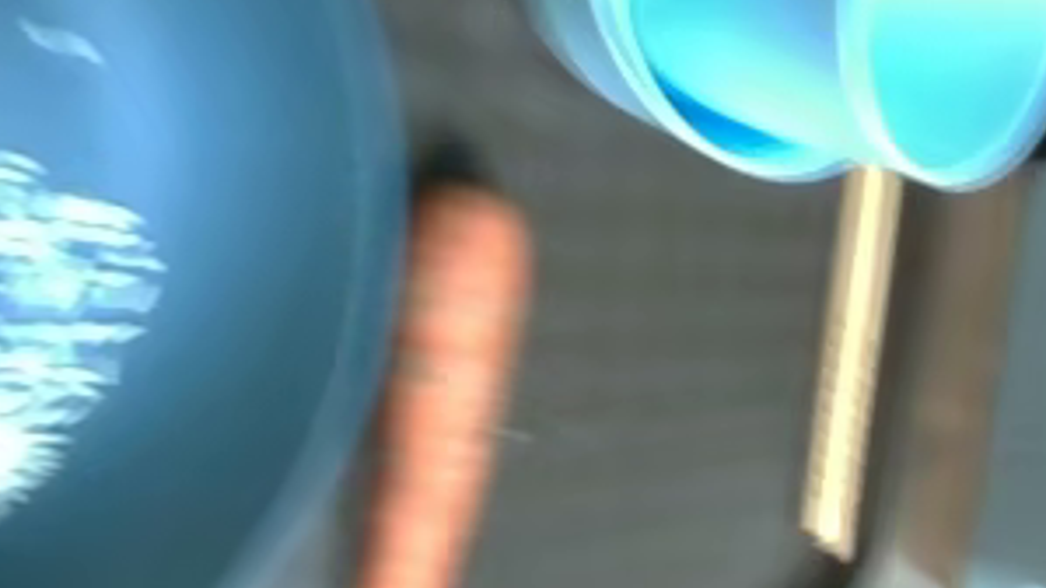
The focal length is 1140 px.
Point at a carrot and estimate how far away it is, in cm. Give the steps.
Position in the image: (470, 267)
Edge pixels: (383, 428), (490, 445)
Size in the image = sqrt((490 - 383)^2 + (445 - 428)^2) = 108 px
True size: about 2.5 cm
Depth = focal length * true size / size in the image = 1140 * 2.5 / 108 = 26.4 cm
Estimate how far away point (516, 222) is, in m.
0.285
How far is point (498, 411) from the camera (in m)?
0.293
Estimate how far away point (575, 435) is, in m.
0.309
